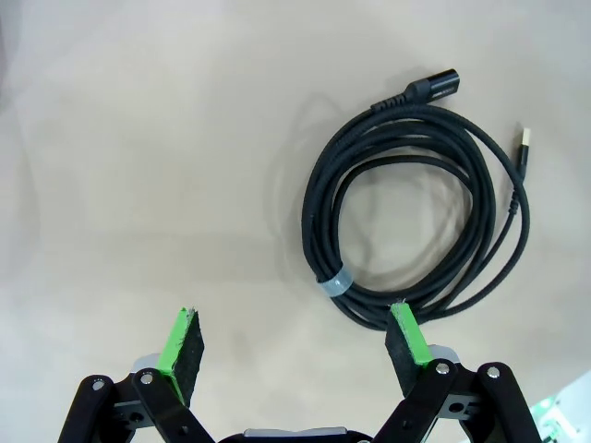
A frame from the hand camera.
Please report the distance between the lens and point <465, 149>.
Seen from the camera, point <465, 149> lies at a depth of 17.4 centimeters.

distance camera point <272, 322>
Relative to the camera, point <272, 322> sits at a depth of 20.0 centimeters.

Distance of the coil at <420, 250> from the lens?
The distance between the lens and the coil at <420, 250> is 19.6 centimeters.

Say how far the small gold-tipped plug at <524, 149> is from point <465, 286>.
A straight line from the small gold-tipped plug at <524, 149> to point <465, 286> would be 9.9 centimeters long.

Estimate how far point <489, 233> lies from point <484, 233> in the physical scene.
Taking depth into account, point <484, 233> and point <489, 233> are 0.4 centimeters apart.

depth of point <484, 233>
The distance between the lens and point <484, 233> is 18.7 centimeters.

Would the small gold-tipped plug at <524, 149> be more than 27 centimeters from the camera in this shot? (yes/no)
No.

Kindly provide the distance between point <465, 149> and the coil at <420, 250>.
distance from point <465, 149> to the coil at <420, 250> is roughly 6.8 centimeters

